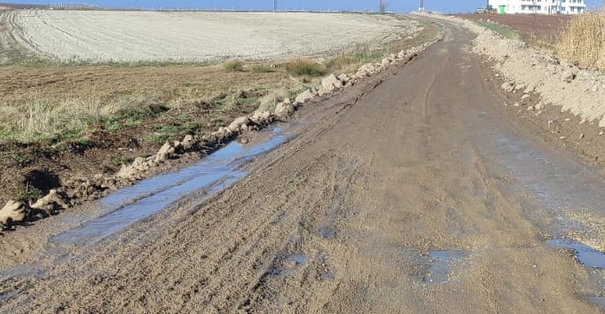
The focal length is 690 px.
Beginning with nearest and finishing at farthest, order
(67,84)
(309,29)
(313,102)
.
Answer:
(313,102), (67,84), (309,29)

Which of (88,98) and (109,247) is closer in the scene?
(109,247)

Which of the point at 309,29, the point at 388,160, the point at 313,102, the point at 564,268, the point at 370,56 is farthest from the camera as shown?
the point at 309,29

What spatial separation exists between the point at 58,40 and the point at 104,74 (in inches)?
1063

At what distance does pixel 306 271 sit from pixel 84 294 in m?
1.80

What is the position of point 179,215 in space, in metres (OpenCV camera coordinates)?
(-1.37, 0.67, 7.86)

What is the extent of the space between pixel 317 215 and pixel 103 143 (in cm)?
643

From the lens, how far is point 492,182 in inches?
353

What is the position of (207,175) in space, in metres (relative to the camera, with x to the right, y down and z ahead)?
(-1.38, 0.27, 10.20)

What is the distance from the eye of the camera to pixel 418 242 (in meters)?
6.65

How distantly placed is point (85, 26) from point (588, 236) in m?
71.7

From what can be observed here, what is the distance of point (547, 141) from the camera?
11.8 meters

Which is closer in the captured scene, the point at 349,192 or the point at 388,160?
the point at 349,192

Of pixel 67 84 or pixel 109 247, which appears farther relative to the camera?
pixel 67 84

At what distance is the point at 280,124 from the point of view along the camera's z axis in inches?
598

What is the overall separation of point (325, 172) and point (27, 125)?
311 inches

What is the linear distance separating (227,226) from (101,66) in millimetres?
30019

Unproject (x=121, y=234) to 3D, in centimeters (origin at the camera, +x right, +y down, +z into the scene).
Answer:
(-186, 81, 724)

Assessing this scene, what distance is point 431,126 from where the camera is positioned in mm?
13750

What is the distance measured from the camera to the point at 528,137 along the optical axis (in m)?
12.1

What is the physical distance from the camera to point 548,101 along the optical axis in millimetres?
15470

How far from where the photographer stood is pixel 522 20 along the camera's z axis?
76.5 m

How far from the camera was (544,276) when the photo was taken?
5591 millimetres
